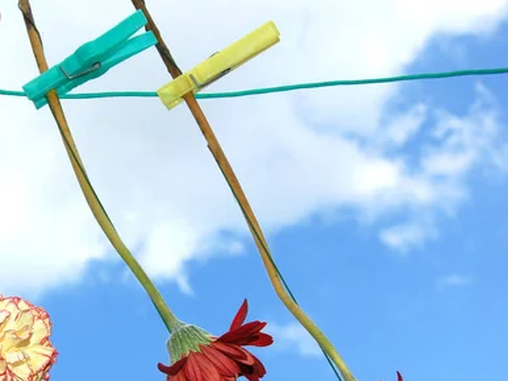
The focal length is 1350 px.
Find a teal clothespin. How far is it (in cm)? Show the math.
Pixel: (92, 59)
Edges: (28, 96), (145, 24)
Span in the image = √((145 - 28)² + (96 - 24)²) = 137 px
Actual span ≈ 6.9 cm
Distance from the camera = focal length · actual span / span in the image = 1350 · 6.9 / 137 = 68.0 cm
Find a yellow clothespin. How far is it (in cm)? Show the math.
Pixel: (220, 65)
Edges: (161, 100), (277, 29)
Span in the image = √((277 - 161)² + (100 - 29)²) = 136 px
Actual span ≈ 7.1 cm
Distance from the camera = focal length · actual span / span in the image = 1350 · 7.1 / 136 = 70.5 cm
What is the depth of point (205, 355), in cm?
63.5
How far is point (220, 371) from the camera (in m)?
0.630
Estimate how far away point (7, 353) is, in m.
0.646
